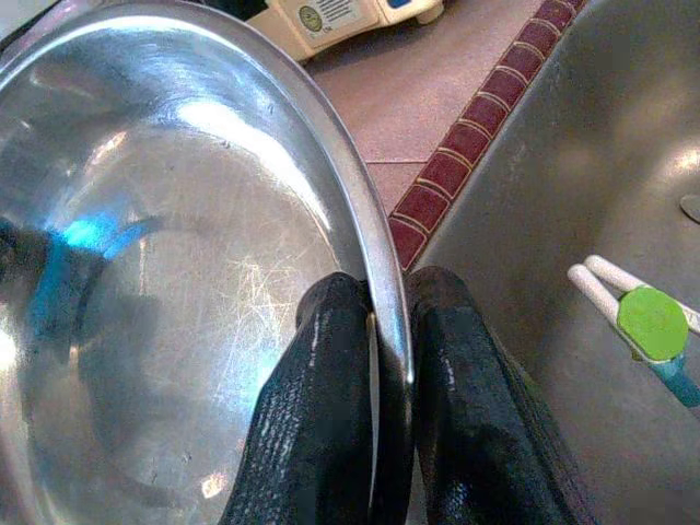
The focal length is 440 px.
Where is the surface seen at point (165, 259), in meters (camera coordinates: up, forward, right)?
(-0.001, 0.143, -0.060)

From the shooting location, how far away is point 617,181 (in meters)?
0.266

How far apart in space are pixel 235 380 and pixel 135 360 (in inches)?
1.71

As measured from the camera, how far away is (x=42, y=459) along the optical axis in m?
0.147

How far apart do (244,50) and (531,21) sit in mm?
193

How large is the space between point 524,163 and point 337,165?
17.1 centimetres

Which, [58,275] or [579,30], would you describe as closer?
[58,275]

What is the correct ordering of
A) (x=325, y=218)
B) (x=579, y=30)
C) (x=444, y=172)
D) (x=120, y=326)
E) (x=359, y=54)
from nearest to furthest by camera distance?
(x=325, y=218) → (x=120, y=326) → (x=444, y=172) → (x=579, y=30) → (x=359, y=54)

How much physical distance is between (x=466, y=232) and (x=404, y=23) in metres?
0.199

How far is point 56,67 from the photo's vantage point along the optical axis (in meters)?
0.131

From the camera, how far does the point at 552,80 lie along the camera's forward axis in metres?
0.230

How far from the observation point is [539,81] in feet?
0.741

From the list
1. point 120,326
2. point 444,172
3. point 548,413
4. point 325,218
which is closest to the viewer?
point 548,413

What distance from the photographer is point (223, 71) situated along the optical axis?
0.115m

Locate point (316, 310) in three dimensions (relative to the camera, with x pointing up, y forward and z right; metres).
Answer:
(-0.009, 0.076, -0.006)

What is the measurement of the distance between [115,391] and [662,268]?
27.8cm

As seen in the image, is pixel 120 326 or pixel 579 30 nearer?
pixel 120 326

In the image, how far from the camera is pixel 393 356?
74mm

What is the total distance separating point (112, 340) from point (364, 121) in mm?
177

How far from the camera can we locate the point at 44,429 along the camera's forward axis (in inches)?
5.82

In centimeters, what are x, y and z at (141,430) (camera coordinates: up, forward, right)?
(-5.3, 13.3, -6.3)

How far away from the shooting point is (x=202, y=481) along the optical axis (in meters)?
0.119

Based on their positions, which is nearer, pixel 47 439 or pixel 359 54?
pixel 47 439
